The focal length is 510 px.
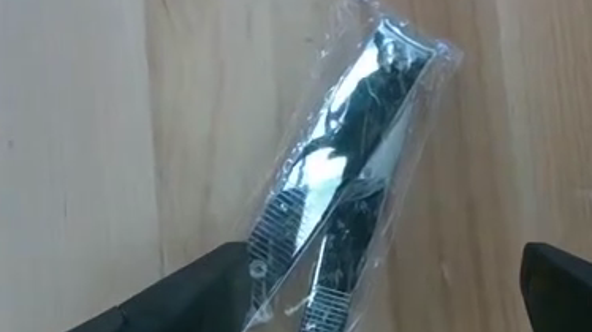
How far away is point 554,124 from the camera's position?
0.390ft

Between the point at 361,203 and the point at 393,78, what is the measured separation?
3.0cm

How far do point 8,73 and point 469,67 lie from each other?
0.11 meters

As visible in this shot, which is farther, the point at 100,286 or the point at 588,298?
the point at 100,286

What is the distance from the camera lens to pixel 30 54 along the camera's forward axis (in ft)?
0.44

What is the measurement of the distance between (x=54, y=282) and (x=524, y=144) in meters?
0.12

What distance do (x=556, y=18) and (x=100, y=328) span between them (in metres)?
0.12

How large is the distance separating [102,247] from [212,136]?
0.04m

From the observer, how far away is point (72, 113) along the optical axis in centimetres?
13.1

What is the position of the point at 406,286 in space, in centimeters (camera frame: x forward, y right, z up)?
(11.9, 2.6, -2.9)

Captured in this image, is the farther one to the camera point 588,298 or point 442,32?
point 442,32

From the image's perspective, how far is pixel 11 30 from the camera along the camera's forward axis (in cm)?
13.4

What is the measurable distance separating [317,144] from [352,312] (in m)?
0.04

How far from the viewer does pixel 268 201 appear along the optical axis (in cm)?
12.2

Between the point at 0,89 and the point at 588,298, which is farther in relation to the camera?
the point at 0,89

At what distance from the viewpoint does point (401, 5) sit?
125mm

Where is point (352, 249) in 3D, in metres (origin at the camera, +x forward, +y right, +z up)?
(0.119, 0.013, -0.020)

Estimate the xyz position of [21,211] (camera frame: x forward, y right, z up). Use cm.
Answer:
(13.0, -6.6, -1.1)

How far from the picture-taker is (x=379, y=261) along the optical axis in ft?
0.39

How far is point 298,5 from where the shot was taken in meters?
0.13

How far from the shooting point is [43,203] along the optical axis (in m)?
0.13
